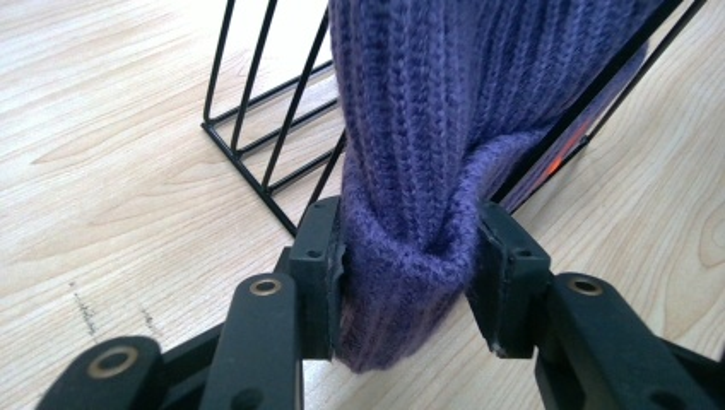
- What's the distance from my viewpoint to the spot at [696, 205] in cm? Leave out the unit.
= 22.7
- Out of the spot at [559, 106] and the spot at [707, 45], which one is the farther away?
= spot at [707, 45]
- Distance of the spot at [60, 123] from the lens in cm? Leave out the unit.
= 21.7
